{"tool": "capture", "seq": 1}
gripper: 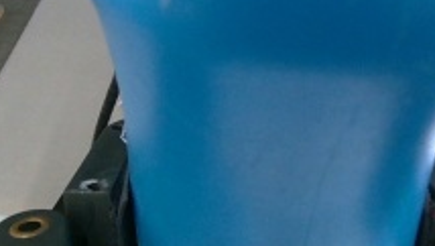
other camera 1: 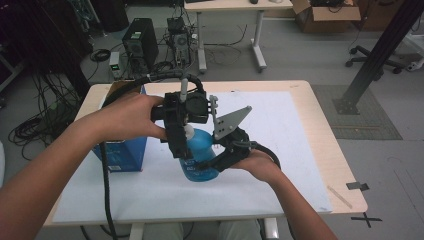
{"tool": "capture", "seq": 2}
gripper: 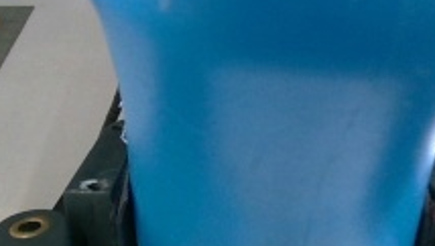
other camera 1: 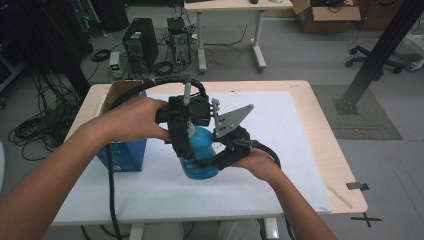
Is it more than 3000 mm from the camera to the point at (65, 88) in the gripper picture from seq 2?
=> No
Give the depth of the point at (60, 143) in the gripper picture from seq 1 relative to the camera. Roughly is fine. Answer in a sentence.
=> The camera is separated from the point at (60, 143) in the gripper picture from seq 1 by 1201 mm.
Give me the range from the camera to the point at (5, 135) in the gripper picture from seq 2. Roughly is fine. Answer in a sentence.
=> The point at (5, 135) in the gripper picture from seq 2 sits 1242 mm from the camera.
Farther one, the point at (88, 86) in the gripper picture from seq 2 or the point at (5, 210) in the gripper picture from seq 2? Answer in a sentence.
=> Given the point at (88, 86) in the gripper picture from seq 2 and the point at (5, 210) in the gripper picture from seq 2, the farther one from the lens is the point at (88, 86) in the gripper picture from seq 2.
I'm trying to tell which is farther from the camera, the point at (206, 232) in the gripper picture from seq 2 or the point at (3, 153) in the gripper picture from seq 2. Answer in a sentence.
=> Looking at the point at (206, 232) in the gripper picture from seq 2 and the point at (3, 153) in the gripper picture from seq 2, the one further back is the point at (3, 153) in the gripper picture from seq 2.
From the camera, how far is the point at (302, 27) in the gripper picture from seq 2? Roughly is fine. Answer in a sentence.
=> From where the picture was taken, the point at (302, 27) in the gripper picture from seq 2 is about 44 mm away.
